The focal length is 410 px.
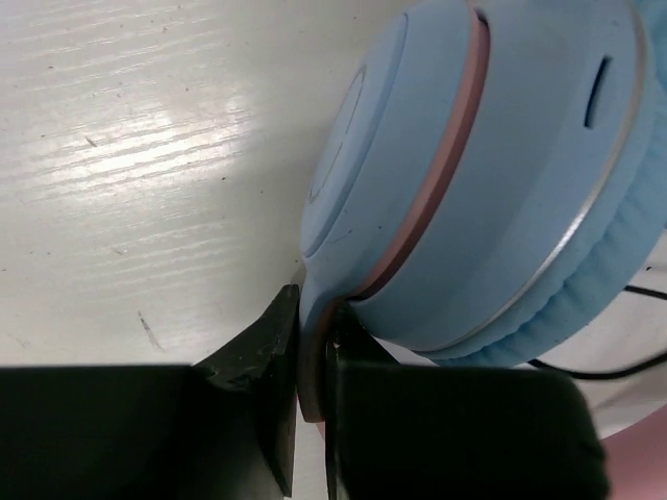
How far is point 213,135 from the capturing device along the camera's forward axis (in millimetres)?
130

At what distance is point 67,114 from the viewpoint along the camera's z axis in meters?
0.123

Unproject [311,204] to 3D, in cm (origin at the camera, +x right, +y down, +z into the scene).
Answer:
(-0.7, -1.5, 12.6)

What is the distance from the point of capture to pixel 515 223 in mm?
80

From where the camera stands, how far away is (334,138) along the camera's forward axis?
0.405 feet

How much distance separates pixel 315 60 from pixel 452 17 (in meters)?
0.049

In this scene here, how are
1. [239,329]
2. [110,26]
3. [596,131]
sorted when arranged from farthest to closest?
[239,329]
[110,26]
[596,131]

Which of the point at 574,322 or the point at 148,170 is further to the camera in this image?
the point at 148,170

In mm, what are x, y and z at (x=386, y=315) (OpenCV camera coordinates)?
(13, 15, 103)

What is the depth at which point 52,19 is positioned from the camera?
0.373 ft

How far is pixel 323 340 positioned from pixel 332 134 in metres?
0.064

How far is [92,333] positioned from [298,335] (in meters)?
0.096

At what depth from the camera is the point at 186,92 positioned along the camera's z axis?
124 mm

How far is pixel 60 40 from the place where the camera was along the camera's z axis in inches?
4.55

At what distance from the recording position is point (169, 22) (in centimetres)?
11.7

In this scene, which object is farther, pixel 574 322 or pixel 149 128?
pixel 149 128

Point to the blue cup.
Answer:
(313, 365)

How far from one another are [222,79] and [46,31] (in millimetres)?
49
